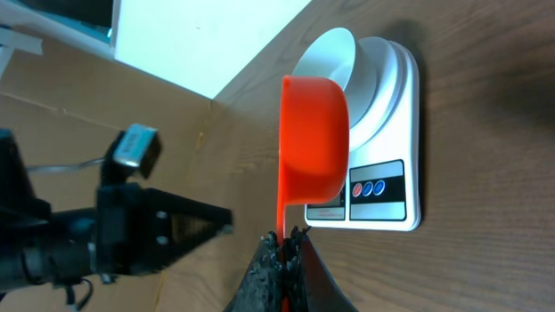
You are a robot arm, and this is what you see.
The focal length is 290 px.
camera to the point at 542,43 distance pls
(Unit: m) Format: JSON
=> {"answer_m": 0.213}
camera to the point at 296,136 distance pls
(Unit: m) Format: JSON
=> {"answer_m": 0.099}
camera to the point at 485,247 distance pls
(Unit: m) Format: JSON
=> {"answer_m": 0.204}
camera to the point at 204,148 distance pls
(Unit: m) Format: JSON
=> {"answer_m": 0.992}
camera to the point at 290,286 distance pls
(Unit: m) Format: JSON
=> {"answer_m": 0.069}
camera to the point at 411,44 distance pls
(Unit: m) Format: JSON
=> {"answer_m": 0.324}
